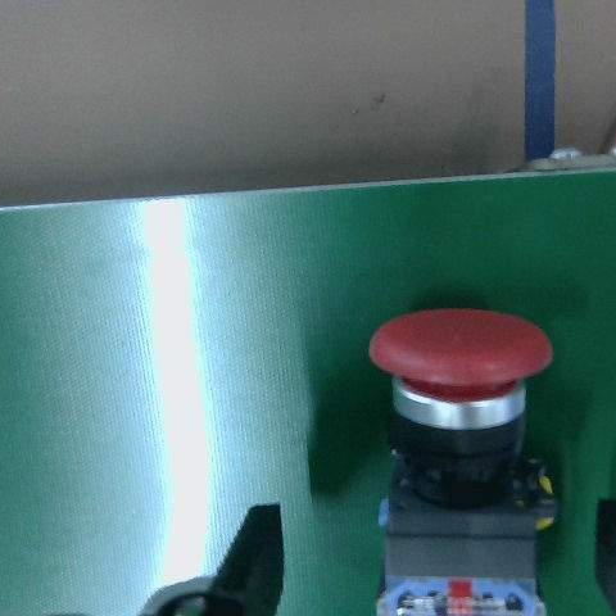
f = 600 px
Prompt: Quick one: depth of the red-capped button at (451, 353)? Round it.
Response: 13cm.

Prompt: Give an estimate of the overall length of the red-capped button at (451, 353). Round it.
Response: 4cm.

